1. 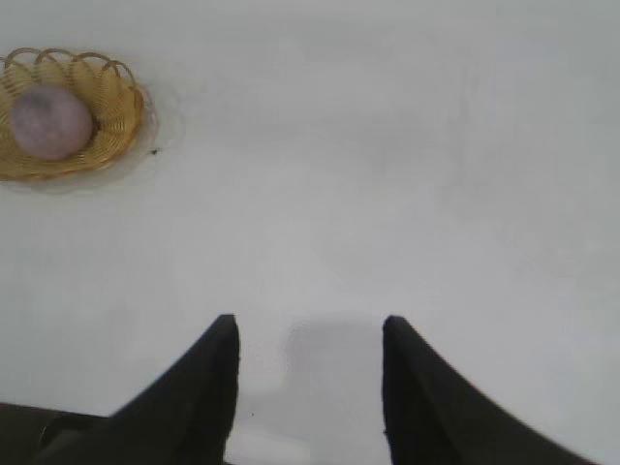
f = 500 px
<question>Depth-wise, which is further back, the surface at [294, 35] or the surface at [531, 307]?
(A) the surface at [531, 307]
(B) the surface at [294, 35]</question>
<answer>(B) the surface at [294, 35]</answer>
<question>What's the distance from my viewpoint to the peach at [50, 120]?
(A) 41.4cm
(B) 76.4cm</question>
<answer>(A) 41.4cm</answer>
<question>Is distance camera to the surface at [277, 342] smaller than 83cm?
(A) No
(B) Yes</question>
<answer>(B) Yes</answer>
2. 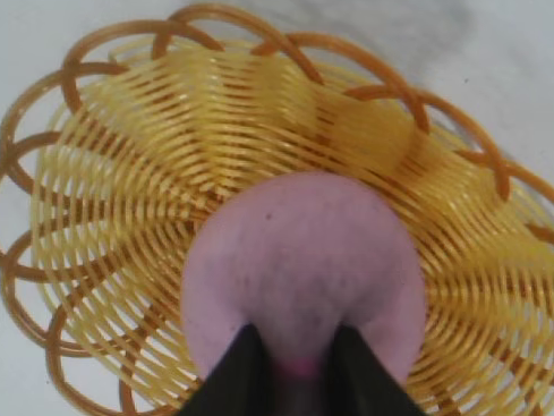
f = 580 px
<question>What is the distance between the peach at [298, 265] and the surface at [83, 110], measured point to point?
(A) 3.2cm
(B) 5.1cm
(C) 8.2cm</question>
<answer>(C) 8.2cm</answer>
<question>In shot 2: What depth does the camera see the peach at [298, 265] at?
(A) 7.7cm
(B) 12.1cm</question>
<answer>(B) 12.1cm</answer>
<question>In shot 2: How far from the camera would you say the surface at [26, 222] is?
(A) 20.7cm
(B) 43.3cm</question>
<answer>(A) 20.7cm</answer>
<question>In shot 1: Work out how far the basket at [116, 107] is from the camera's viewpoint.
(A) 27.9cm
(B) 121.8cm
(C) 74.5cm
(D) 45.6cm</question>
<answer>(D) 45.6cm</answer>
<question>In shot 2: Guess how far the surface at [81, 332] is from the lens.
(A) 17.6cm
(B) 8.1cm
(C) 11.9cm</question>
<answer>(A) 17.6cm</answer>
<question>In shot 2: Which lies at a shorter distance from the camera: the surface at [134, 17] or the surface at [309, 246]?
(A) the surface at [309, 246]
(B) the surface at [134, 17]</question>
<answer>(A) the surface at [309, 246]</answer>
